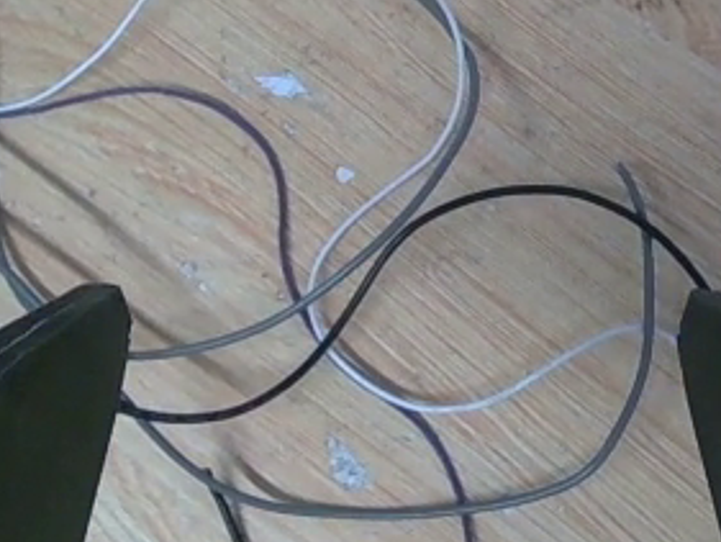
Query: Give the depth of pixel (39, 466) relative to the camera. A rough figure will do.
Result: 0.12 metres.
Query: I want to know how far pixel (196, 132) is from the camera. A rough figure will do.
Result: 0.31 metres.
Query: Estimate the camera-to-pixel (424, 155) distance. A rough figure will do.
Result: 0.30 metres.
